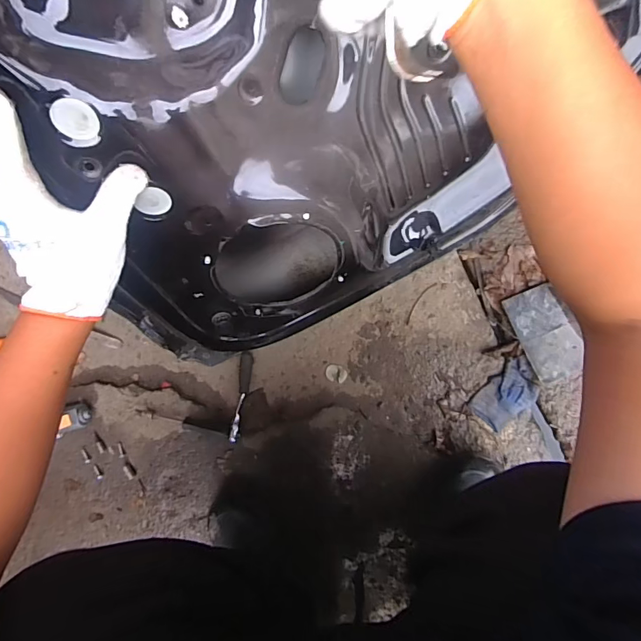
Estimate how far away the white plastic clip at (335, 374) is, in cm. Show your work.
Edge pixels: (325, 374), (348, 374)
Actual span across the view ≈ 3.9 cm
Apparent span = 348 - 325 = 23 px
Focal length ≈ 430 px
Depth = focal length · actual span / apparent span = 430 · 3.9 / 23 = 72.9 cm
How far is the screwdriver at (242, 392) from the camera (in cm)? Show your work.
Edge pixels: (248, 350), (234, 443)
Actual span across the view ≈ 15.8 cm
Apparent span = √((248 - 234)² + (443 - 350)²) = 94 px
Depth = focal length · actual span / apparent span = 430 · 15.8 / 94 = 72.3 cm
